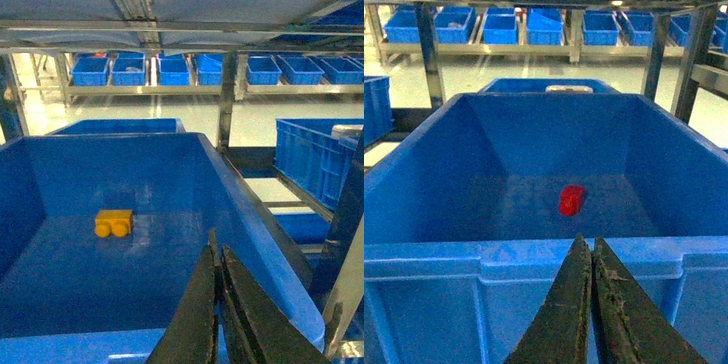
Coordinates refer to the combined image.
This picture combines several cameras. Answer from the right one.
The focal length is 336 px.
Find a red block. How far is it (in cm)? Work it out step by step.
Location: (572, 200)
Edges: (569, 216), (574, 185)
Size in the image = √((574 - 569)² + (216 - 185)²) = 31 px
True size ≈ 5.3 cm
Distance = focal length × true size / size in the image = 336 × 5.3 / 31 = 57.4 cm
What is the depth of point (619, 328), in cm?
6.7
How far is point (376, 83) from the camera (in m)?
0.945
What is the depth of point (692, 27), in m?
0.931
